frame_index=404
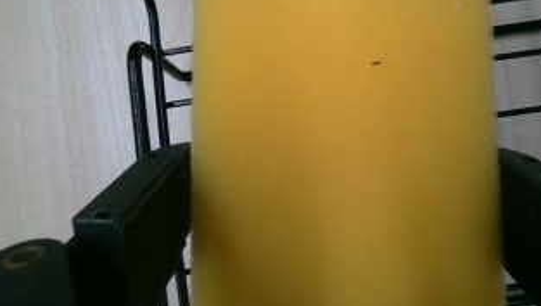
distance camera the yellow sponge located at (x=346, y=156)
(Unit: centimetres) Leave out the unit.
7.0
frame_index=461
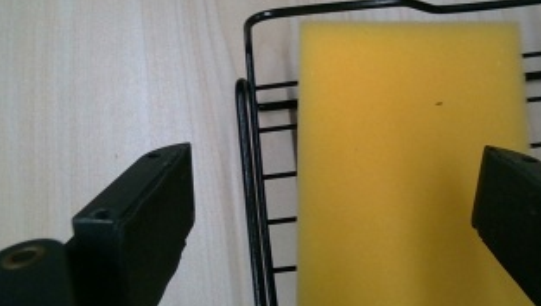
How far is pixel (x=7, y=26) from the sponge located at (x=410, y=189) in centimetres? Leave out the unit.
21.5
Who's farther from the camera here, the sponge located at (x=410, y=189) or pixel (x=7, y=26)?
pixel (x=7, y=26)
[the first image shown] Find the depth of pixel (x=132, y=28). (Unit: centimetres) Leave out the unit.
16.1
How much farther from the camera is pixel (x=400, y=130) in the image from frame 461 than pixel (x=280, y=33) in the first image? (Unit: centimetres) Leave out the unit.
4.1
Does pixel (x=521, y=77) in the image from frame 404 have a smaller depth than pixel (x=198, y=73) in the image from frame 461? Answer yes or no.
Yes
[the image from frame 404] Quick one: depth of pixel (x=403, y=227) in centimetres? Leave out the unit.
6.9
